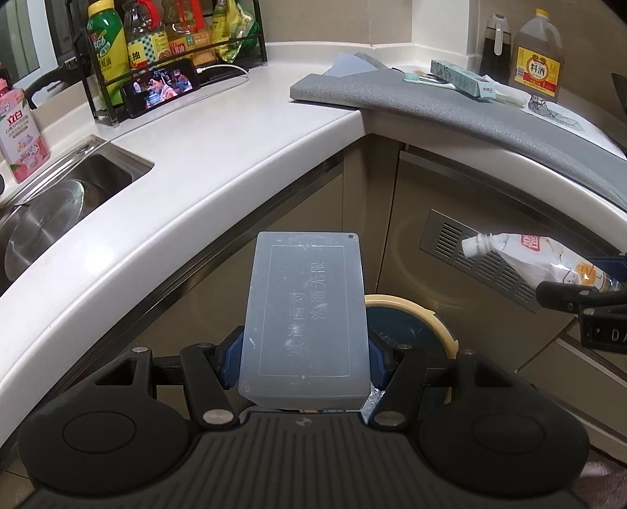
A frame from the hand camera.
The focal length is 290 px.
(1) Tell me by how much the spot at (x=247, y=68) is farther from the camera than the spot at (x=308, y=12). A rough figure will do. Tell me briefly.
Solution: It's 13 cm farther away.
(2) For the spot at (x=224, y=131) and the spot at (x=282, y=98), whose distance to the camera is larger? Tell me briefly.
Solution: The farther one is the spot at (x=282, y=98).
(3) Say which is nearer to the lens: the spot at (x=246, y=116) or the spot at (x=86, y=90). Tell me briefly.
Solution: The spot at (x=246, y=116) is the nearer one.
